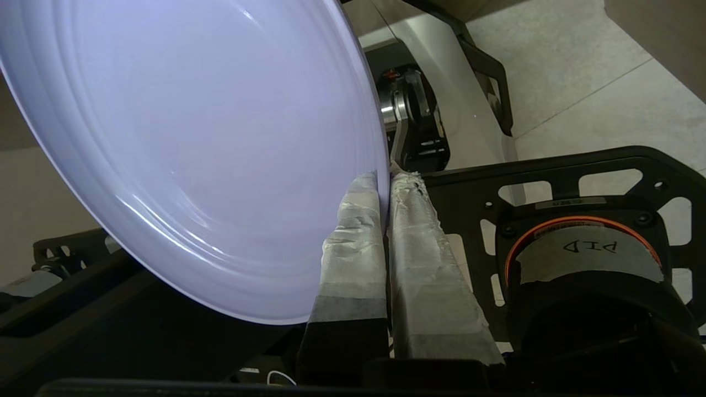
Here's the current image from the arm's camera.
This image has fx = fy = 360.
Is the spot at <499, 120> more in the foreground than the spot at <40, 163>? (Y/N)

Y

Is the spot at <440, 58> more in the foreground than the spot at <659, 109>? (Y/N)

Y

Need depth of the spot at <629, 57> from the camera. In centimeters, please.

~81.8 cm

Judge whether the spot at <394, 69> lies more than 30 cm away from the camera. (Y/N)

Y

how far away is the spot at <509, 30> from the camera in this shot
In centimeters, please.

~85.0 cm

